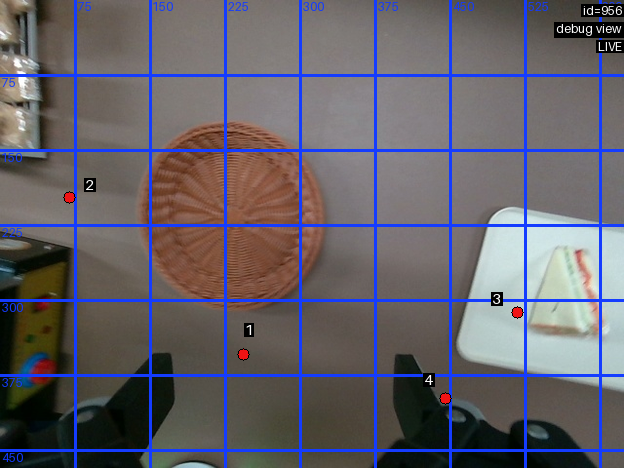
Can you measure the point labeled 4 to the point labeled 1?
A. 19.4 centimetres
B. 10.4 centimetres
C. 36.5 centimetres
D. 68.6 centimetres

C.

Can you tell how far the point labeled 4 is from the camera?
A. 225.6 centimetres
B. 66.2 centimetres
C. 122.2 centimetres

B.

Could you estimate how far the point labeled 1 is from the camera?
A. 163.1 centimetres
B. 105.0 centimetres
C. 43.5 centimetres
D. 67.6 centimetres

D.

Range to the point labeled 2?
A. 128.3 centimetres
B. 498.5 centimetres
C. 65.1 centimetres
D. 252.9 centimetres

C.

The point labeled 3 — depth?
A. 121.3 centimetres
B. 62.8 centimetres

B.

